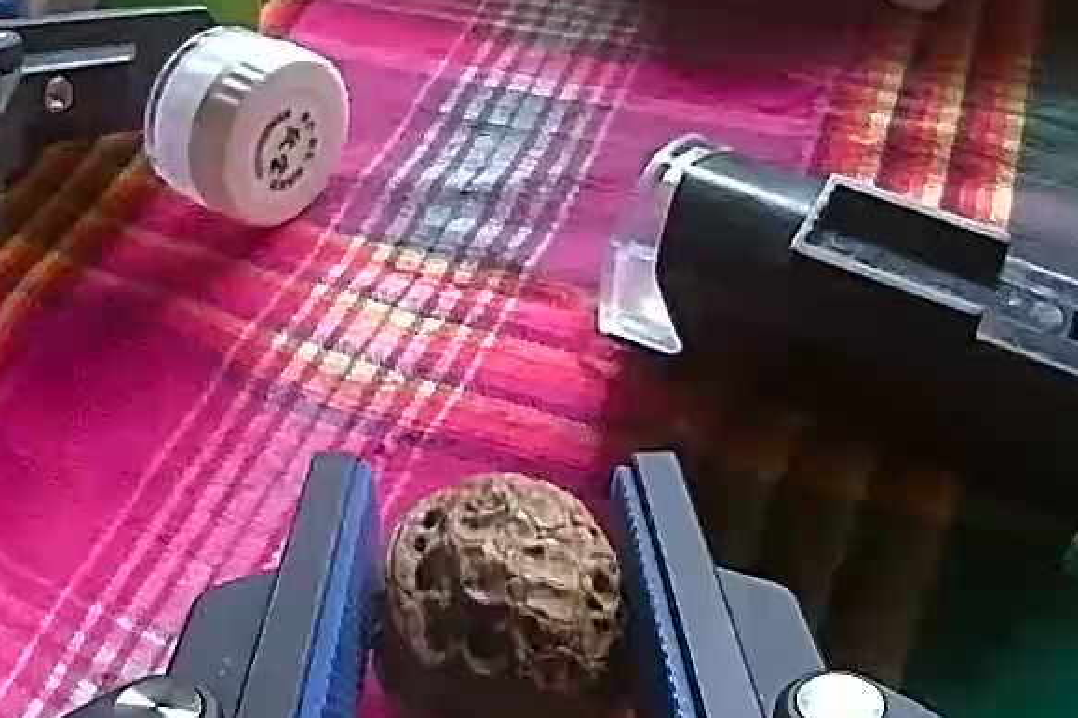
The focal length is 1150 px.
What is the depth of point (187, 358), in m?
0.158
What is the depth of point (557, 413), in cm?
14.2
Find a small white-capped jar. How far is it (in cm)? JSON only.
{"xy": [248, 123], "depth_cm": 15.9}
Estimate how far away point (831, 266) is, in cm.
12.4
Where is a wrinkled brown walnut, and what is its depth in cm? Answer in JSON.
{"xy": [499, 627], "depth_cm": 9.8}
